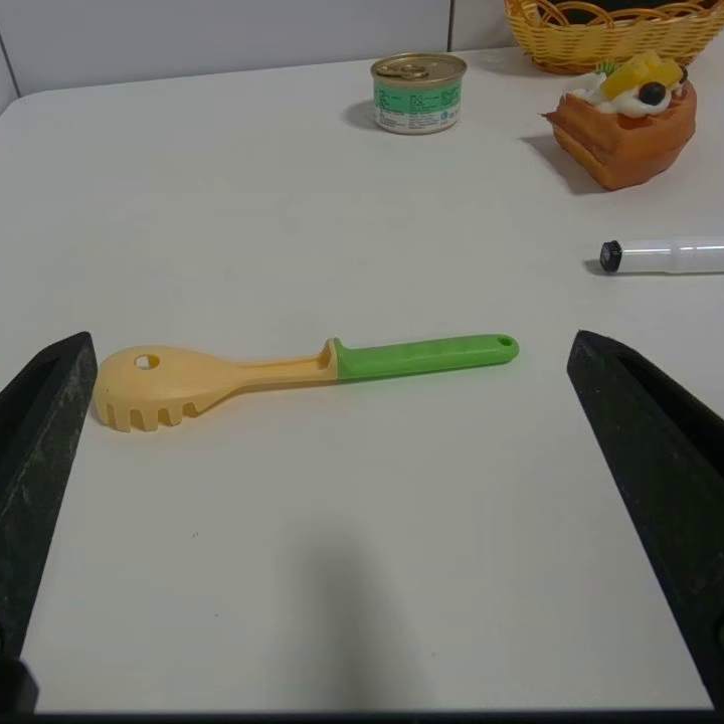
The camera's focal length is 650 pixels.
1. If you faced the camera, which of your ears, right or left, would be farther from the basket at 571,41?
Right
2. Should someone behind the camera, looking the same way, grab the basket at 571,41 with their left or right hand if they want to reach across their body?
Left
